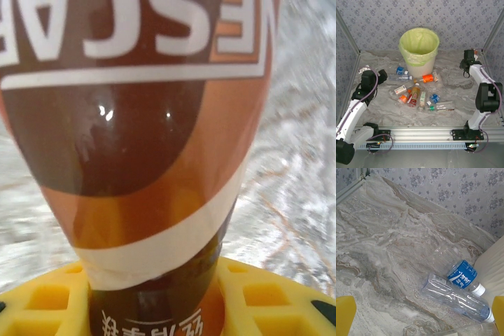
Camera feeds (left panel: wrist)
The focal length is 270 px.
To face the brown-labelled bottle located at [133, 134] head-on, the arm should shift in its camera frame up.
Measured sideways from the fingers, the position of the brown-labelled bottle located at [133, 134] is 0.005 metres to the left.
